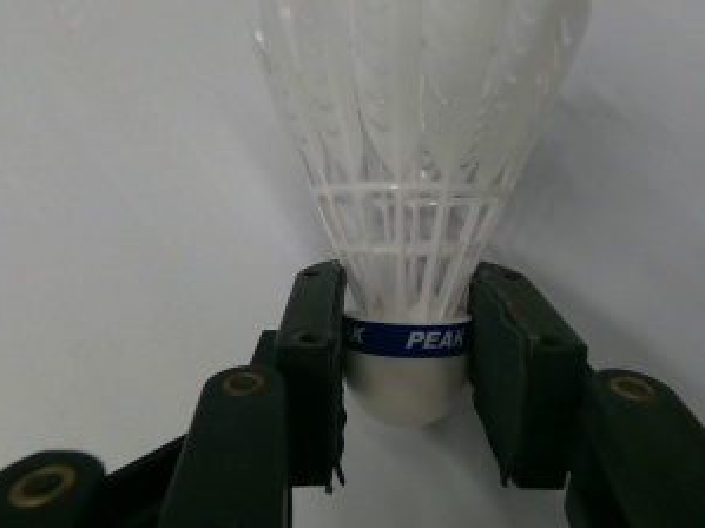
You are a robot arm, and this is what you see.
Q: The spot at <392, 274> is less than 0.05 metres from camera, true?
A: No
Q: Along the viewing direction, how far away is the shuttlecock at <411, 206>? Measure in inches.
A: 3.1
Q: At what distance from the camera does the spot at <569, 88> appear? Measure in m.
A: 0.126
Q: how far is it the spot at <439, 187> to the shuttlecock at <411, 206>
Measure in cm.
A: 0.5
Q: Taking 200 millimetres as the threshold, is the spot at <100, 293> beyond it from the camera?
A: No
